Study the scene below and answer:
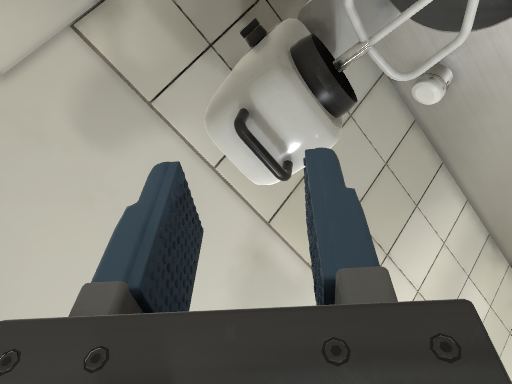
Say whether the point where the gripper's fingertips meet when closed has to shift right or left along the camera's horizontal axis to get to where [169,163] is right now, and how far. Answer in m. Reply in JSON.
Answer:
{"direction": "left", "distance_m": 0.027}

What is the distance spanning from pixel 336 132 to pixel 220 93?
4.97 inches

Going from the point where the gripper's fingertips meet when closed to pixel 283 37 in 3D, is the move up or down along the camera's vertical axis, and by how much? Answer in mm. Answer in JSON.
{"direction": "up", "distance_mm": 167}

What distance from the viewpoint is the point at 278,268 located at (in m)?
0.66

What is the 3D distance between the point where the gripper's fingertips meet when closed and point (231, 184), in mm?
477

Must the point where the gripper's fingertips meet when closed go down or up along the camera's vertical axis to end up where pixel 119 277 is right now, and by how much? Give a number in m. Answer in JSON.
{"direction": "down", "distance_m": 0.020}

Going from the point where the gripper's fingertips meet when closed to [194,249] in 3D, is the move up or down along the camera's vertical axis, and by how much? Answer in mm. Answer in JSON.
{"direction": "down", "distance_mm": 21}

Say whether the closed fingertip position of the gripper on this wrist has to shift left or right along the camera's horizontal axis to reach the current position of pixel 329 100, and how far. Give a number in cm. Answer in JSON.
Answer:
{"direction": "right", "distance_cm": 7.4}

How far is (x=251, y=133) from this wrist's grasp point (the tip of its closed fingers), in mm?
183

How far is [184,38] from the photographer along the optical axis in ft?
1.85

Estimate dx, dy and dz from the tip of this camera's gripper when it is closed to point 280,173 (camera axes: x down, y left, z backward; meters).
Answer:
(-0.018, -0.026, -0.188)

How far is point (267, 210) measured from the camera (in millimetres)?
640

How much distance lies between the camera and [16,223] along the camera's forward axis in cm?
46.4

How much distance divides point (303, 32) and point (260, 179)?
0.23 metres

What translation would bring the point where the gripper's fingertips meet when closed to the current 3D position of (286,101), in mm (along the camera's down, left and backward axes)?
(-84, -31, -183)

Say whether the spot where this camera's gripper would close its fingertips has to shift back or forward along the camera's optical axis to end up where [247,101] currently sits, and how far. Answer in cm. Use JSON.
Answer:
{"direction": "forward", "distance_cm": 19.1}

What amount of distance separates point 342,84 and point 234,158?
0.15m

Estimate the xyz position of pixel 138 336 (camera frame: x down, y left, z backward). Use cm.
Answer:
(2.7, 2.2, -6.5)

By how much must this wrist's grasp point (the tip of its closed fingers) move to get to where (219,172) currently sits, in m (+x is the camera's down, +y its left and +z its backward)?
(-0.035, 0.061, -0.464)

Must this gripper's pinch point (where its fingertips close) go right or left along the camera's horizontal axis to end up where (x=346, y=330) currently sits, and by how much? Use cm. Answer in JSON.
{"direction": "right", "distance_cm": 1.9}
